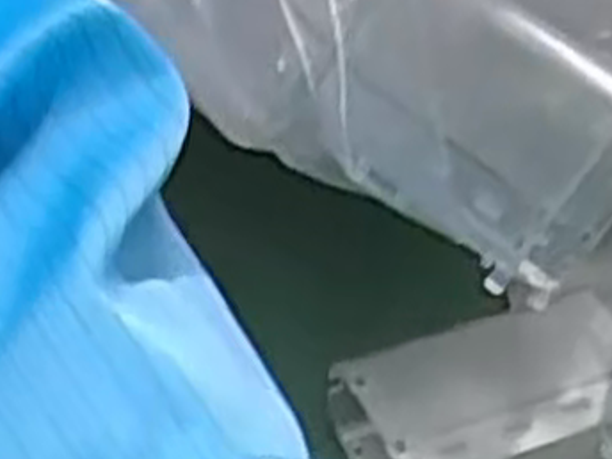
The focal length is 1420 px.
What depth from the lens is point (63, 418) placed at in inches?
7.55

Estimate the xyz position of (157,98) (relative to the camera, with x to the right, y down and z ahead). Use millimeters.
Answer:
(-25, -22, 241)

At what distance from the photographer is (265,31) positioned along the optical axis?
274 millimetres

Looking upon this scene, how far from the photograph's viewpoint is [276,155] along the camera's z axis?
0.936ft

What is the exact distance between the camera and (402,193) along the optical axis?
0.268m

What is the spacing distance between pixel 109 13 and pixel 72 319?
0.206 ft

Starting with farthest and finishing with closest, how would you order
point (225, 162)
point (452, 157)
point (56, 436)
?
1. point (225, 162)
2. point (452, 157)
3. point (56, 436)

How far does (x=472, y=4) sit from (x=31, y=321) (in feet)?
0.351

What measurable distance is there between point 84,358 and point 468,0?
0.357 ft

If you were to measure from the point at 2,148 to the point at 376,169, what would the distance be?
74mm

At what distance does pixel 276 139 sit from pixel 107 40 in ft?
0.175

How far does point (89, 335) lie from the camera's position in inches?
7.84

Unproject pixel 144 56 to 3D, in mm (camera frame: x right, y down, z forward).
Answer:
(-28, -30, 243)

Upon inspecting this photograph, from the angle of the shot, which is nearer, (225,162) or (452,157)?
(452,157)

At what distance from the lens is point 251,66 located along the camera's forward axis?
0.277 metres

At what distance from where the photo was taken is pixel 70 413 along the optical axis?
7.57 inches

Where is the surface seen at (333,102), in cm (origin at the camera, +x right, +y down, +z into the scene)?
(0.5, -2.4, 27.3)

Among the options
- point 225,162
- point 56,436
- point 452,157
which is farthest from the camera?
point 225,162

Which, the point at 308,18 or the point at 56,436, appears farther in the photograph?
the point at 308,18

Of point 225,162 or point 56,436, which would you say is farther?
point 225,162

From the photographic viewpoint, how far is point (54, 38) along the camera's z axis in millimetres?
239

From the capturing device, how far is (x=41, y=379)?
0.196 meters
